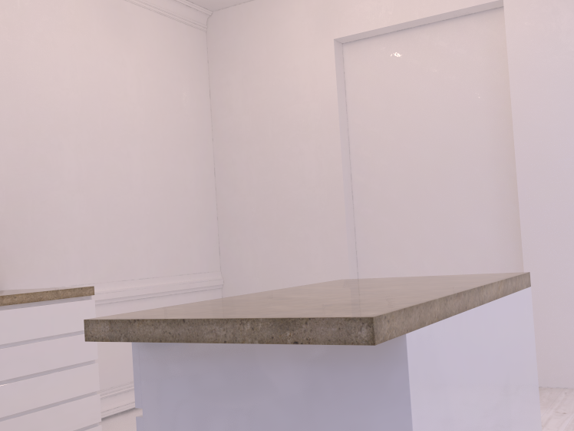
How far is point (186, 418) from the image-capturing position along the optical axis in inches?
56.6

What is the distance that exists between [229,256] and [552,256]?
8.13ft

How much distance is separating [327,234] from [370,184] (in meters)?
0.48

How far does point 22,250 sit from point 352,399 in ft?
10.4

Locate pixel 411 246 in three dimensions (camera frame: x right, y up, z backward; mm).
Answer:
(886, -218, -4801)

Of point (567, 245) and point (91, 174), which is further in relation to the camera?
point (91, 174)

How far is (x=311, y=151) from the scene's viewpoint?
16.7 feet

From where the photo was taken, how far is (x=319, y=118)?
505 cm

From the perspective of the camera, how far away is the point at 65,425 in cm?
325

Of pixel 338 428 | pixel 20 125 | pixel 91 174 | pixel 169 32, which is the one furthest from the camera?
pixel 169 32

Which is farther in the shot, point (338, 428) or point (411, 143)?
point (411, 143)

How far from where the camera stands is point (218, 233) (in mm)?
5521

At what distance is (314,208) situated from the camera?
506 centimetres

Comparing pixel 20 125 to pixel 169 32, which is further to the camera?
pixel 169 32

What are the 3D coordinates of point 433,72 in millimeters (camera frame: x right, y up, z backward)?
(1026, 996, -4730)

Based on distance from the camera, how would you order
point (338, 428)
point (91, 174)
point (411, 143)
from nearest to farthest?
point (338, 428), point (91, 174), point (411, 143)

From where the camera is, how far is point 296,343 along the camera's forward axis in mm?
1146

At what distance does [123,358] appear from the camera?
4.54m

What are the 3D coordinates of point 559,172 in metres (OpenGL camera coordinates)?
(1.68, 0.27, -4.16)

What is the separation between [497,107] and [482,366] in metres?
3.27

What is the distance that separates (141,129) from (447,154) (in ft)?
7.07

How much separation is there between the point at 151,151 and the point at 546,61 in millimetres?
2740

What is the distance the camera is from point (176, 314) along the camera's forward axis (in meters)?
1.38
